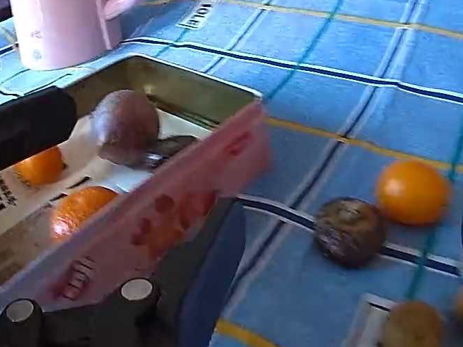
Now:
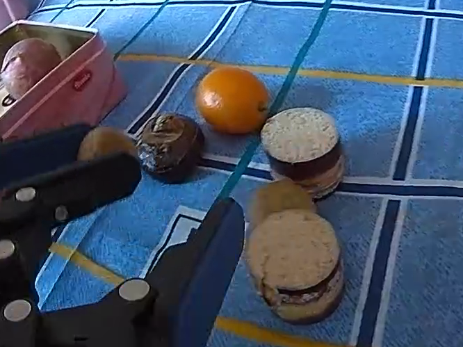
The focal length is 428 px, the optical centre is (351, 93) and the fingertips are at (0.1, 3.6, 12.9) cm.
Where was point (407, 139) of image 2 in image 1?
out of view
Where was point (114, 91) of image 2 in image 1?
[264, 158]
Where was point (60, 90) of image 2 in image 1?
[218, 152]
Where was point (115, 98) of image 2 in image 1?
[264, 165]
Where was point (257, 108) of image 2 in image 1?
[440, 204]
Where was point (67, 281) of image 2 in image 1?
out of view
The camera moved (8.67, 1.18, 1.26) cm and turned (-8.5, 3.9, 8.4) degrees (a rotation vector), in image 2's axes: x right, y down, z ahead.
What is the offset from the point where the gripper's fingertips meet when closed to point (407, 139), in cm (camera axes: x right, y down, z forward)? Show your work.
Same point in image 1: out of view, so can't triangulate
Depth: about 20.9 cm
Right of the camera = (x - centre x) * depth / focal length = (407 - 351) * 20.9 / 428 = 2.7 cm
Down from the camera = (y - centre y) * depth / focal length = (139 - 93) * 20.9 / 428 = 2.2 cm
Offset = (right, down, depth) - fingertips = (2.7, 2.2, 20.9) - (0.1, 3.6, 12.9) = (2.6, -1.4, 8.0) cm
Between the fingers? no
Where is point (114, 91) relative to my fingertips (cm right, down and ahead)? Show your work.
Same point in image 1: (264, 158)
Lens distortion: too large to triangulate
Depth: about 25.0 cm
Right of the camera: about -15.5 cm
Down from the camera: about -0.2 cm
Offset = (right, down, depth) - fingertips = (-15.5, -0.2, 25.0) - (0.1, 3.6, 12.9) = (-15.6, -3.8, 12.1) cm
Between the fingers? no
